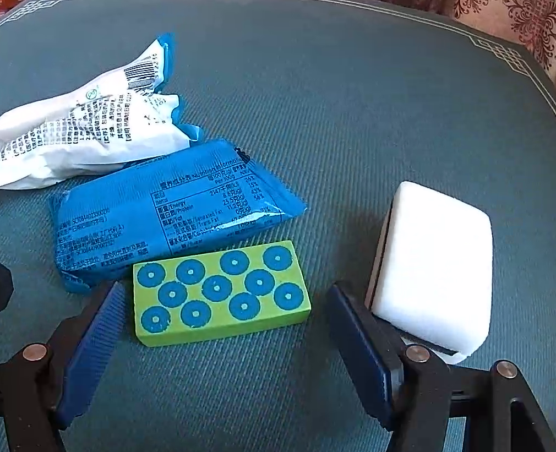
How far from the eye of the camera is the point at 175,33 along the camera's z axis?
24.9 cm

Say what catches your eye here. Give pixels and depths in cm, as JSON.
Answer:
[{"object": "green dotted block", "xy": [221, 293], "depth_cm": 11.2}]

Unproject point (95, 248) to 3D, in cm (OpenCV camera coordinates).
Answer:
(-6.5, 0.9, 11.0)

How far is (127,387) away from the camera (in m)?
0.102

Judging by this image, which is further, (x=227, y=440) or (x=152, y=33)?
(x=152, y=33)

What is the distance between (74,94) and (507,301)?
22.7 cm

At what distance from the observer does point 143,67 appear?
0.447 feet

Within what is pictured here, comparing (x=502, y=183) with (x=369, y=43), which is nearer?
(x=502, y=183)

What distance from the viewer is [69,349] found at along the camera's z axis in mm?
70

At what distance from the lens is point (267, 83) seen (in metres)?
0.208

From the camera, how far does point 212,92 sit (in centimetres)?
19.9

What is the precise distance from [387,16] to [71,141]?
342mm

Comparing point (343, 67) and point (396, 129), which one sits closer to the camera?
point (396, 129)

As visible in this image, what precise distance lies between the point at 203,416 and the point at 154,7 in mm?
363

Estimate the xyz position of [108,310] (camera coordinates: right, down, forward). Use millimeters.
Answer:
(-52, 27, 94)

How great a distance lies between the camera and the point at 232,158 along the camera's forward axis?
0.137 metres

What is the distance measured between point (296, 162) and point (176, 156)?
63 mm

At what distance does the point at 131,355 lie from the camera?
0.110 meters
